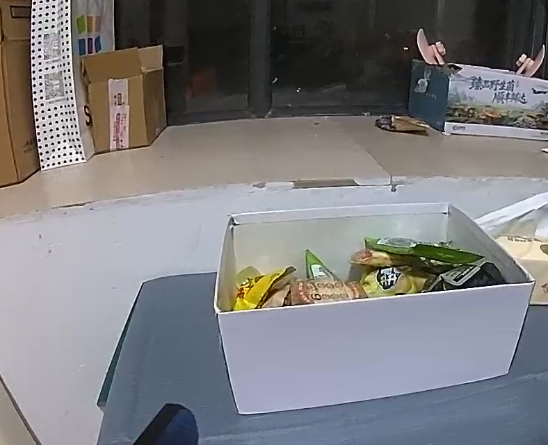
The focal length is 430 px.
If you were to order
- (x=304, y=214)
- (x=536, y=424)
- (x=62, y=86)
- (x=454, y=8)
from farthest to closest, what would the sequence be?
(x=454, y=8) → (x=62, y=86) → (x=304, y=214) → (x=536, y=424)

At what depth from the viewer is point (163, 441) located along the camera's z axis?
0.310 ft

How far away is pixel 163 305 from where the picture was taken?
56.2 centimetres

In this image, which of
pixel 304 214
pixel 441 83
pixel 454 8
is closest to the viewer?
pixel 304 214

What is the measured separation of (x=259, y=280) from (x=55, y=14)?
0.694 metres

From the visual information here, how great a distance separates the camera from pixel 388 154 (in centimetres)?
72.3

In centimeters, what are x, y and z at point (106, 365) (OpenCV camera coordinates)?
(-31.3, 23.9, 69.8)

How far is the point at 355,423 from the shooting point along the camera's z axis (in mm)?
354

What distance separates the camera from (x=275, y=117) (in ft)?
3.577

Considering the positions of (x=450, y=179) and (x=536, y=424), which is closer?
(x=536, y=424)

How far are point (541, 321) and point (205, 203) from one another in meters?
0.480

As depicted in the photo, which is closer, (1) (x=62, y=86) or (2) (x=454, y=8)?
(1) (x=62, y=86)

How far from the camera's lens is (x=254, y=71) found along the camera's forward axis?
41.60 inches

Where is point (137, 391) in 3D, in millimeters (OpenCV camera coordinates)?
(-153, 171, 415)

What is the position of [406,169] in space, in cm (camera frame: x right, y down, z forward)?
(20.1, -8.6, 63.8)

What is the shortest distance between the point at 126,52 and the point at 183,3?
303 millimetres

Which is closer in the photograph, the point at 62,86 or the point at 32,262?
the point at 32,262

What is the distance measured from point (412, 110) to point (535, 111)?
31.7 centimetres

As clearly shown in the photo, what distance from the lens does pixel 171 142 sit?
0.885 m

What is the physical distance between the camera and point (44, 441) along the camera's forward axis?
780 mm

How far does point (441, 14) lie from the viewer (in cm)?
100.9

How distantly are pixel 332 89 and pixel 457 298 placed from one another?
34.28 inches

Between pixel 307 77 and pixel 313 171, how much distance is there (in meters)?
0.546
